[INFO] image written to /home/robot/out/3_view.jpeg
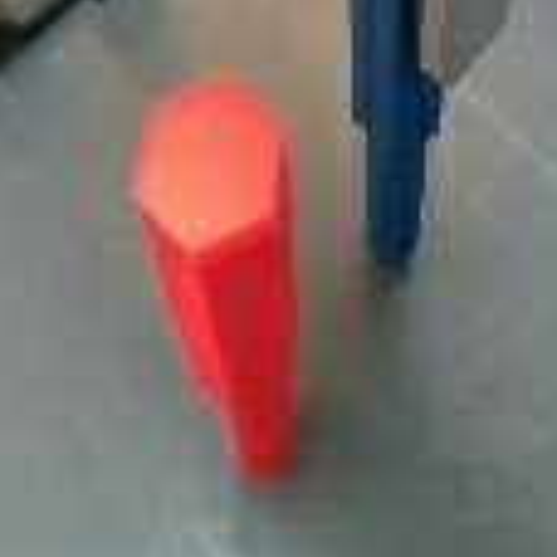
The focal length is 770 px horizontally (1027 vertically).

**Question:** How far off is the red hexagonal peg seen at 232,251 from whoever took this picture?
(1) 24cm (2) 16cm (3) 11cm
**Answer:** 3

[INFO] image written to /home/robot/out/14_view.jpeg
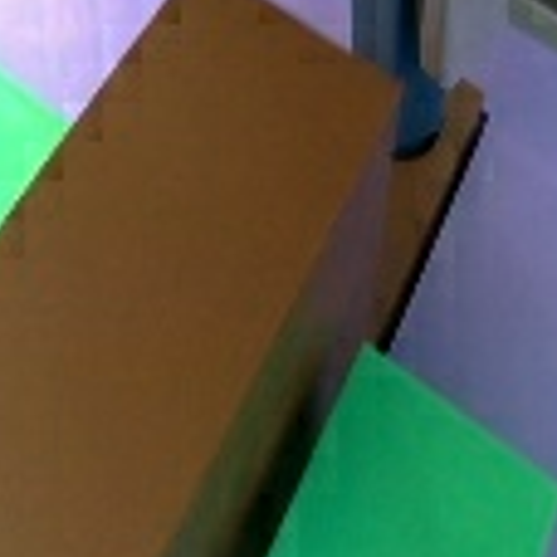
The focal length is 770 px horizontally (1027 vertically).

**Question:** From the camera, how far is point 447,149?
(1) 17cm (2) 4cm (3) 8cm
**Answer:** 1

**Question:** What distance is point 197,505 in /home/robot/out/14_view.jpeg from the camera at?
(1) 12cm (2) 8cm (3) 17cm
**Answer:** 2

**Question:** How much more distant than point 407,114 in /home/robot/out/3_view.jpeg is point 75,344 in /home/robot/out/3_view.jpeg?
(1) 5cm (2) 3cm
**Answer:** 1

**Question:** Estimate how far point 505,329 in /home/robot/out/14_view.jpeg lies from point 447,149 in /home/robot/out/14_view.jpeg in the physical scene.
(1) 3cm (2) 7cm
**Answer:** 1

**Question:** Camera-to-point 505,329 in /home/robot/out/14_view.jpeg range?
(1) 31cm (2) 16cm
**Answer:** 2

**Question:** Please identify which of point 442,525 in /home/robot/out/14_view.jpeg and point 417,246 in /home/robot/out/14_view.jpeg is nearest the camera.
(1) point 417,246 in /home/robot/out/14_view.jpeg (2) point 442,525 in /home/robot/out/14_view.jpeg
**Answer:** 2

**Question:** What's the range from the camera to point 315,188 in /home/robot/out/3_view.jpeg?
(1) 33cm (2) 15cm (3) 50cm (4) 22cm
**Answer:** 4

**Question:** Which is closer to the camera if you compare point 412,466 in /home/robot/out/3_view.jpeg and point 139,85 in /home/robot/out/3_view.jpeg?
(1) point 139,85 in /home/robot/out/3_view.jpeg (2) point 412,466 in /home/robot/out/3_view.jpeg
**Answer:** 2

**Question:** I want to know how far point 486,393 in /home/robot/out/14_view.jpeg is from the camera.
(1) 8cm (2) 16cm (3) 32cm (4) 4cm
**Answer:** 2

